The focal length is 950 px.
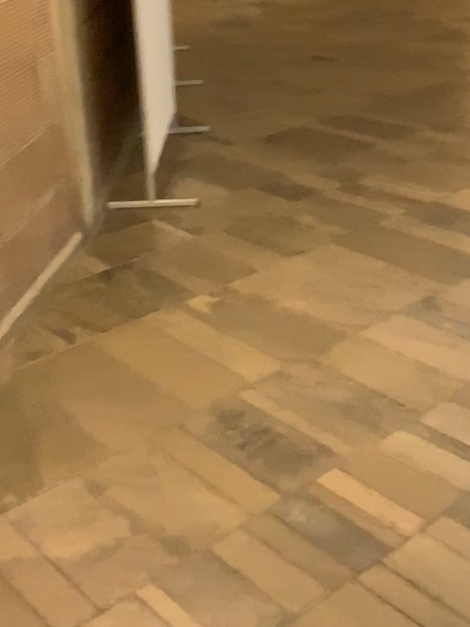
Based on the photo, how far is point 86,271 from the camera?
3664 millimetres

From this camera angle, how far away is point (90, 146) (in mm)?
4098

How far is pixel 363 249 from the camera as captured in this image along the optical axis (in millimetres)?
3749

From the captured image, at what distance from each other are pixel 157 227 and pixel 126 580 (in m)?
2.12

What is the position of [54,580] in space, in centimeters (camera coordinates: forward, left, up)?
(218, 40, -60)

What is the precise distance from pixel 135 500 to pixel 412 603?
733 millimetres

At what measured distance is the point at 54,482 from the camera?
2500mm

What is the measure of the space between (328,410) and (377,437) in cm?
19

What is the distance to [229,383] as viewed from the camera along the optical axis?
114 inches

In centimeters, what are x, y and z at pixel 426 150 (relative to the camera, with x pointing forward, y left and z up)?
(482, -98, 83)

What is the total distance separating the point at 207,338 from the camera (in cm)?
316

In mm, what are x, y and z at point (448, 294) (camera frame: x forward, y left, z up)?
(3362, -754, 70)

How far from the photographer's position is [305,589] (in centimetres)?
212

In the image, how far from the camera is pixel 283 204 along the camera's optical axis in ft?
13.9

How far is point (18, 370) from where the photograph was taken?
3.02 metres
